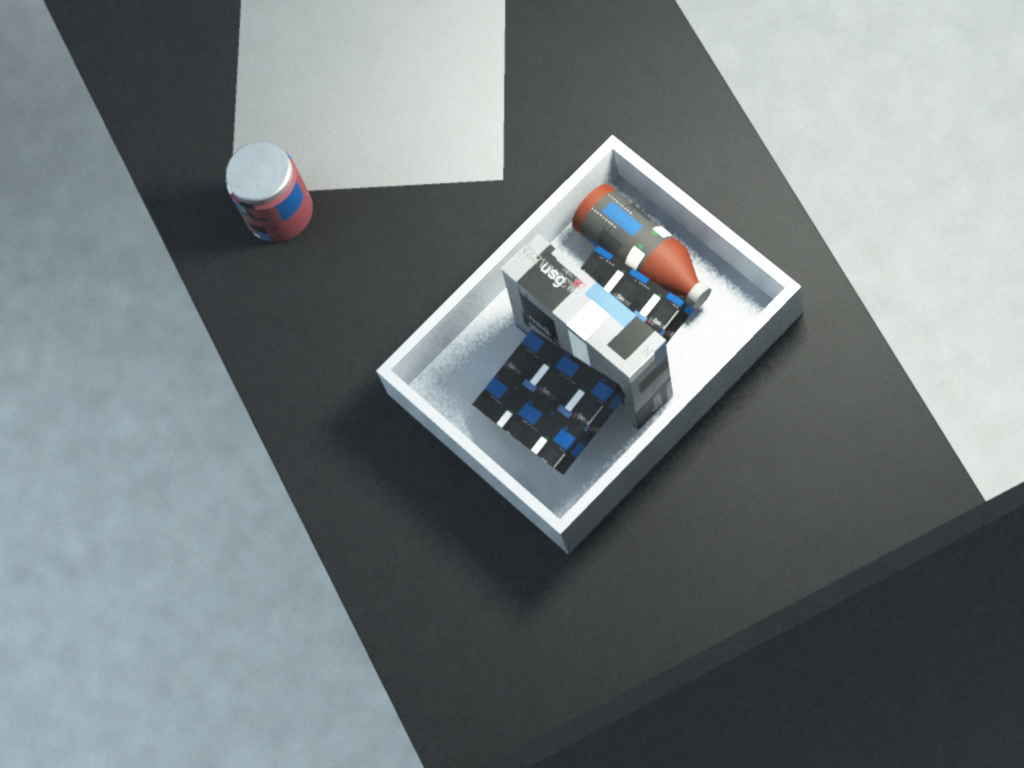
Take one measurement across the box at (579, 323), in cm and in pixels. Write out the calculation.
Actual size: about 24.9 cm
Opposite edges: (508, 262), (669, 399)
Apparent size = sqrt((669 - 508)^2 + (399 - 262)^2) = 211 px
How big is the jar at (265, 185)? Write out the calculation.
Actual size: about 13.0 cm
Opposite edges: (245, 145), (291, 237)
Apparent size = sqrt((291 - 245)^2 + (237 - 145)^2) = 103 px
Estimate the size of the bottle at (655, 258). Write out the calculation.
Actual size: about 19.0 cm
Opposite edges: (583, 200), (706, 299)
Apparent size = sqrt((706 - 583)^2 + (299 - 200)^2) = 158 px
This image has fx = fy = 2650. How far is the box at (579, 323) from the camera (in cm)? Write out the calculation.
Depth = focal length * actual size / apparent size = 2650 * 24.9 / 211 = 312.7 cm
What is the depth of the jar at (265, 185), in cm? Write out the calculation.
Depth = focal length * actual size / apparent size = 2650 * 13.0 / 103 = 334.5 cm
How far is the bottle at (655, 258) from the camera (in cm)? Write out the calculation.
Depth = focal length * actual size / apparent size = 2650 * 19.0 / 158 = 318.7 cm
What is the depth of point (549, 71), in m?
3.282
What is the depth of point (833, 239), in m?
4.154
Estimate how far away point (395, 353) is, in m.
3.089
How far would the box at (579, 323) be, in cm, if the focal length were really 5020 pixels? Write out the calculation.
Depth = focal length * actual size / apparent size = 5020 * 24.9 / 211 = 592.4 cm
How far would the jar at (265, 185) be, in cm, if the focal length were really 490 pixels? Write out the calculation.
Depth = focal length * actual size / apparent size = 490 * 13.0 / 103 = 61.8 cm
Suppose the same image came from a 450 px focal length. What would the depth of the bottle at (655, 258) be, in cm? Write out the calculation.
Depth = focal length * actual size / apparent size = 450 * 19.0 / 158 = 54.1 cm
